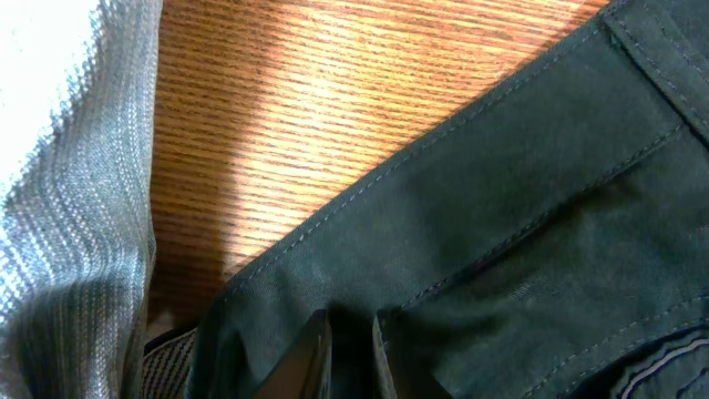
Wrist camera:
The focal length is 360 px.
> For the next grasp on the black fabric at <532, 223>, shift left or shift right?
right
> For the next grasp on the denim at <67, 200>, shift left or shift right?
left
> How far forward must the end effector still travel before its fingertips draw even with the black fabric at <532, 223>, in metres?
about 0.016 m
